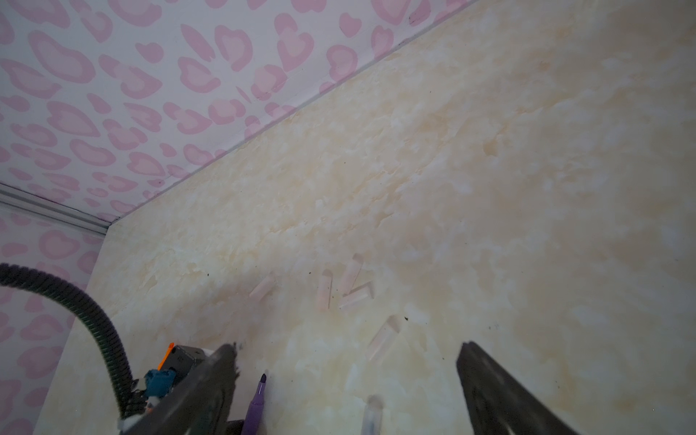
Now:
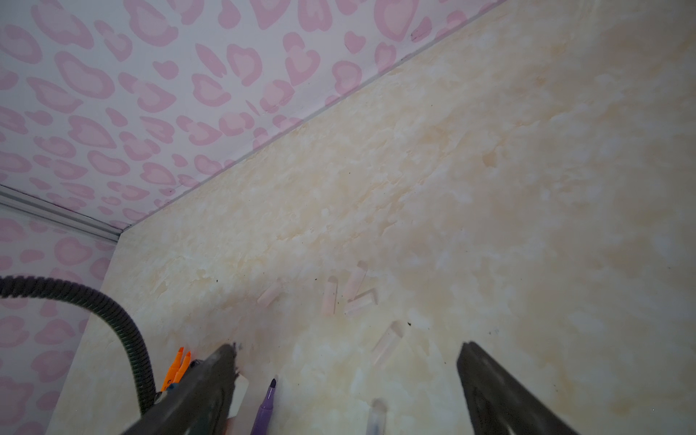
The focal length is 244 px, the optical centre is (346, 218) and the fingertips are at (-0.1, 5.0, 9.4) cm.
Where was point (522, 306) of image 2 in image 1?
[523, 300]
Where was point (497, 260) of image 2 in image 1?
[498, 253]
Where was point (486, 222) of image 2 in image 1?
[486, 213]
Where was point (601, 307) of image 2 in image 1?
[605, 301]
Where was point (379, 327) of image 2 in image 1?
[375, 322]
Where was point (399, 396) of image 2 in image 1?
[396, 392]
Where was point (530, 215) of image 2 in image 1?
[532, 206]
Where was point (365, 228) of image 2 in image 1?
[361, 219]
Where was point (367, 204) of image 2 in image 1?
[362, 195]
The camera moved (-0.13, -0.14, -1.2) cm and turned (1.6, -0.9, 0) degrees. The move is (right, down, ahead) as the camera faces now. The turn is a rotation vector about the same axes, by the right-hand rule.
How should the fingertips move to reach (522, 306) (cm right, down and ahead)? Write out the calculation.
In image 1: (523, 300)
Lens distortion: small
Corrected for the turn = (523, 300) rotated by (-1.6, 0.9, 0) degrees = (531, 309)
Shift in x = 531 - 522 = 9 px, too small to triangulate
Depth by eye ≈ 21.5 cm
Right of the camera ≈ 15.6 cm
Down from the camera ≈ 7.3 cm
From the fingertips = (right, down, depth) - fingertips = (15.6, 7.3, 21.5) - (-0.1, 5.0, 9.4) = (15.7, 2.3, 12.1) cm
Between the fingers? no
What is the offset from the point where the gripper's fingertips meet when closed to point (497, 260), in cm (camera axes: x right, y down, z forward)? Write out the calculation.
In image 1: (498, 253)
Lens distortion: small
Corrected for the turn = (498, 253) rotated by (-1.6, 0.9, 0) degrees = (504, 260)
Shift in x = 504 - 497 = 7 px, too small to triangulate
Depth by eye ≈ 23.8 cm
Right of the camera ≈ 14.8 cm
Down from the camera ≈ 3.9 cm
From the fingertips = (right, down, depth) - fingertips = (14.8, 3.9, 23.8) - (-0.1, 5.0, 9.4) = (14.9, -1.1, 14.4) cm
Between the fingers? no
